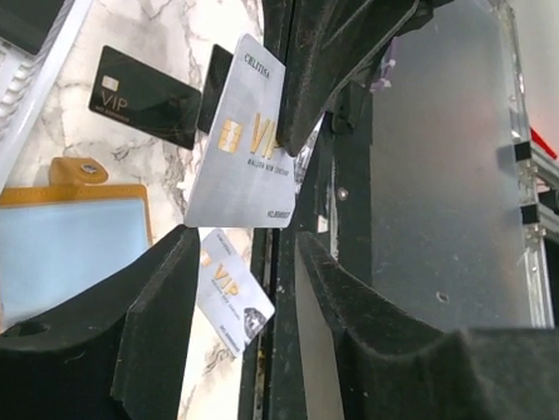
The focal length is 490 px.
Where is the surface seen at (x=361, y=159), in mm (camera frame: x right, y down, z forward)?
(86, -55, 525)

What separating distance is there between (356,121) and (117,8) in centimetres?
27.0

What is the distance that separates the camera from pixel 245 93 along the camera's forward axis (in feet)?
0.443

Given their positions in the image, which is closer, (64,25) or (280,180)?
(280,180)

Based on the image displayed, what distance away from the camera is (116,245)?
12.04 inches

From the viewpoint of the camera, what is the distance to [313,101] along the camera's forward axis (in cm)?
16.5

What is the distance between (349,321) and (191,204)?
0.060 meters

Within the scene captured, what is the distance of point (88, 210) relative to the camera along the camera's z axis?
0.293 metres

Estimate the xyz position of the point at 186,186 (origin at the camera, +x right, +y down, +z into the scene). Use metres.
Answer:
(-0.070, -0.018, 0.369)

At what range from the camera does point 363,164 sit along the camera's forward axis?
0.527m

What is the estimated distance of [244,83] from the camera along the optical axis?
133mm

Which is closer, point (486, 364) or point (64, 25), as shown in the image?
point (486, 364)

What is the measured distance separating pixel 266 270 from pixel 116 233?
0.145 meters

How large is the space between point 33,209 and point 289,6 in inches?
7.96

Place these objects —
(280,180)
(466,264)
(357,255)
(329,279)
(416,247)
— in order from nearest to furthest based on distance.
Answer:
(329,279) < (280,180) < (357,255) < (416,247) < (466,264)

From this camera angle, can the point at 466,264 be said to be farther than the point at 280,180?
Yes

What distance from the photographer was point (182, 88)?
382 mm

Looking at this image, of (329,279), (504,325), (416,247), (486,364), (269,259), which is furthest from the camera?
(504,325)

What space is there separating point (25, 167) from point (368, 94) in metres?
0.383

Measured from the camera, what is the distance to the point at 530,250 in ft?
2.602

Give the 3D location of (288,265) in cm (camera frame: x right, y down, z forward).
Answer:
(0.7, 4.8, 42.8)

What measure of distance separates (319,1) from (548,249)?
2.924ft

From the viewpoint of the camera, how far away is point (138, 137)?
0.348 metres
